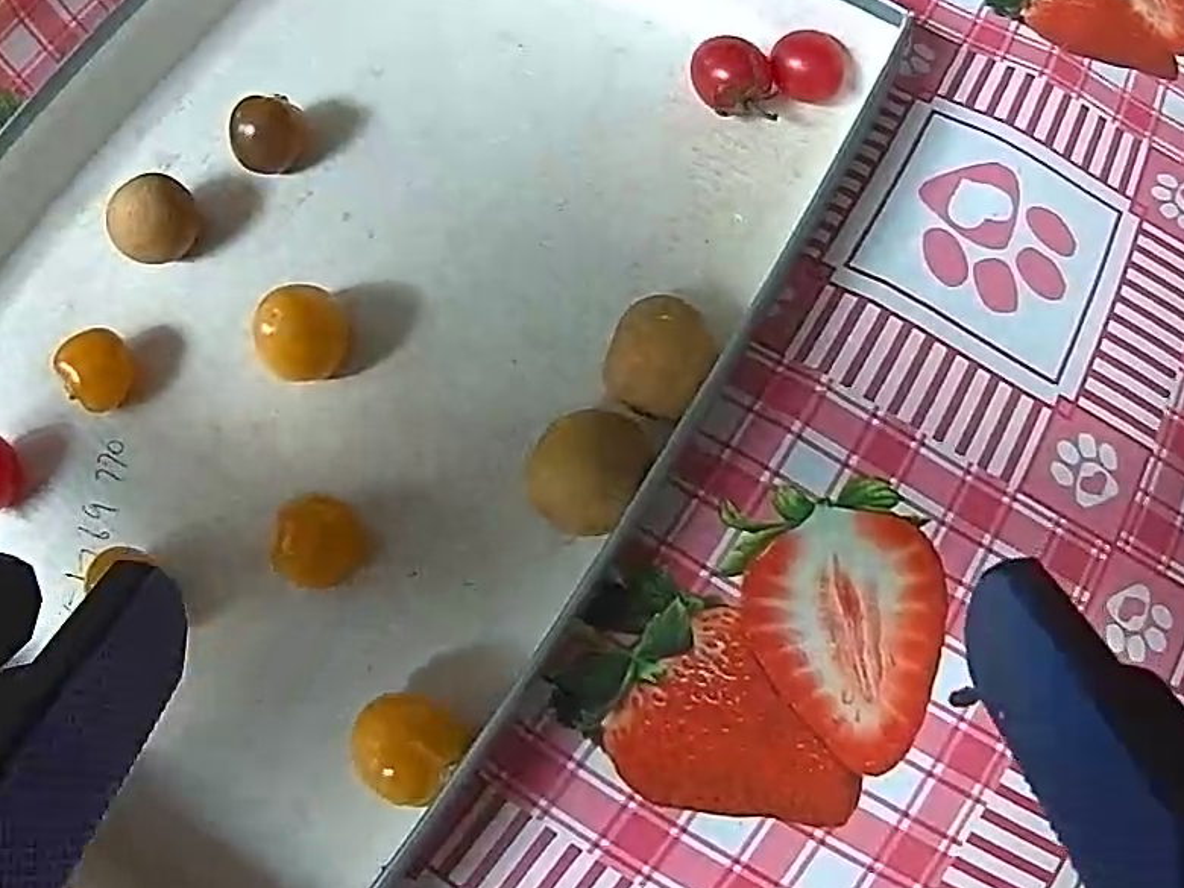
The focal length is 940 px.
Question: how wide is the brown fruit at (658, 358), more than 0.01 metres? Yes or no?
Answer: Yes.

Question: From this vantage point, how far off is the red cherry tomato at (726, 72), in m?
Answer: About 0.242 metres.

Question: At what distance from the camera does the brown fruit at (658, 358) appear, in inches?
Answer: About 8.0 inches.

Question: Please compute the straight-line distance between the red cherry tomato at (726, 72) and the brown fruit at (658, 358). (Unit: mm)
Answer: About 87 millimetres.

